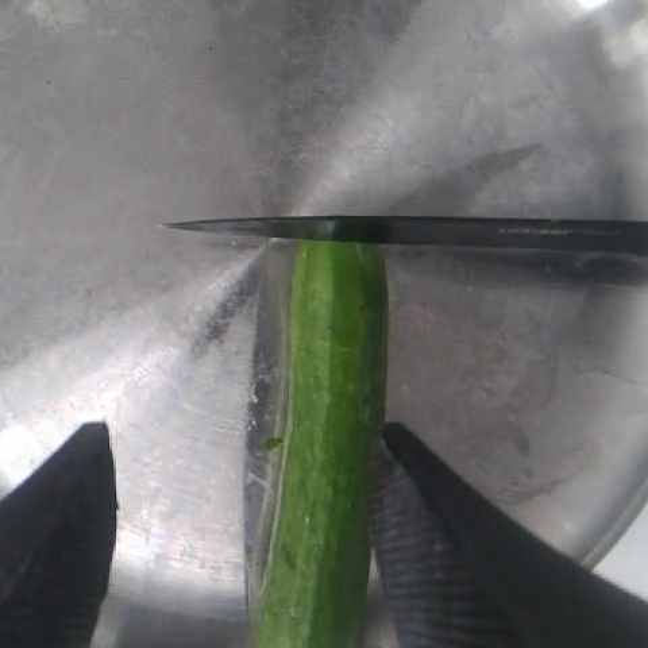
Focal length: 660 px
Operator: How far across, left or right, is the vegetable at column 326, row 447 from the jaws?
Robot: Right by 20 mm.
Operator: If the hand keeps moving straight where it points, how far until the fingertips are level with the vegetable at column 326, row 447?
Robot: 35 mm.
